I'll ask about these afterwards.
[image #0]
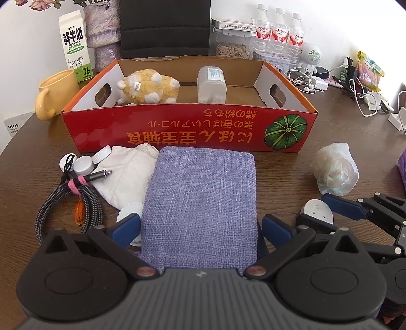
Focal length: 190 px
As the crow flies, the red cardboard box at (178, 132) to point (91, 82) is 181mm.
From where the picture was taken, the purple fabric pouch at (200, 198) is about 149mm away.
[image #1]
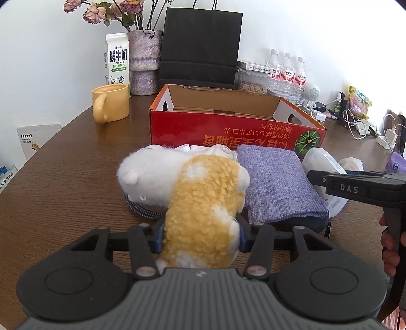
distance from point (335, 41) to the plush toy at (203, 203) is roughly 960mm
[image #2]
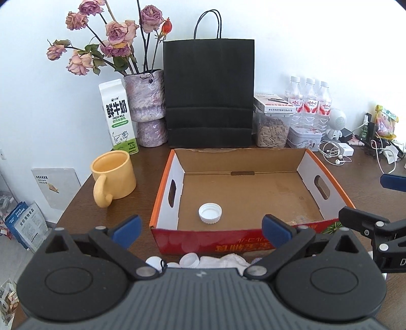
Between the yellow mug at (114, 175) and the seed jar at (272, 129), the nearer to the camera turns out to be the yellow mug.
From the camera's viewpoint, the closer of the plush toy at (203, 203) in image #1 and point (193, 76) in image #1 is the plush toy at (203, 203) in image #1.
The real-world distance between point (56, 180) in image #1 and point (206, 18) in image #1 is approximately 604mm.
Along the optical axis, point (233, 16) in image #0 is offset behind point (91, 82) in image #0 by 207mm.
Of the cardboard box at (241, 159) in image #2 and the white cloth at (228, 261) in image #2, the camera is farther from the cardboard box.
